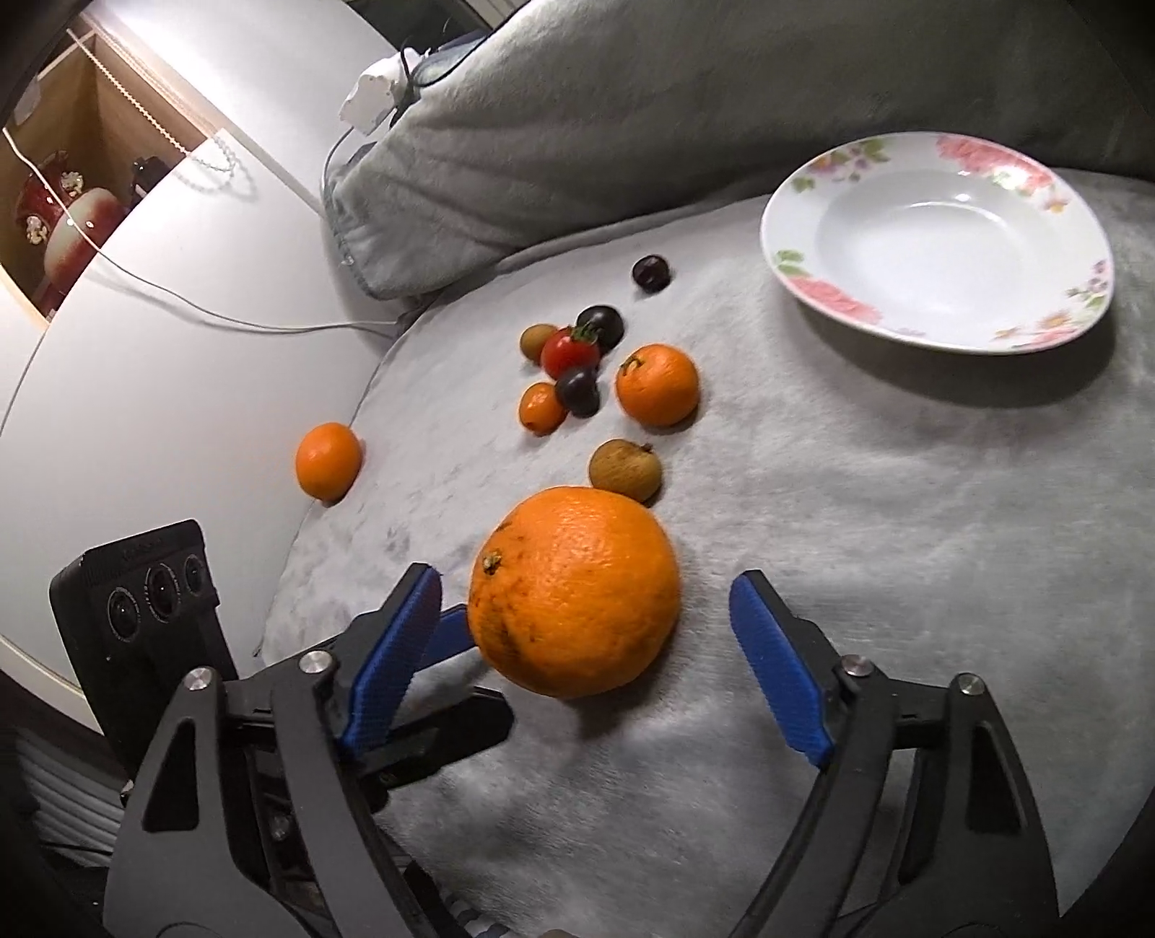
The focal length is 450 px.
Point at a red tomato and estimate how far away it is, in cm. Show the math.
Position in the image: (571, 346)
Endpoints: (541, 360), (595, 341)
Span in pixels = sqrt((595 - 541)^2 + (360 - 341)^2) = 57 px
Actual span: about 3.2 cm
Depth = focal length * actual span / span in pixels = 450 * 3.2 / 57 = 25.3 cm
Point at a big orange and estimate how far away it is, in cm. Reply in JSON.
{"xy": [575, 591], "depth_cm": 11.8}
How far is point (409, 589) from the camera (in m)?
0.101
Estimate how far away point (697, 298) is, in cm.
23.0
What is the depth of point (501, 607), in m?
0.125
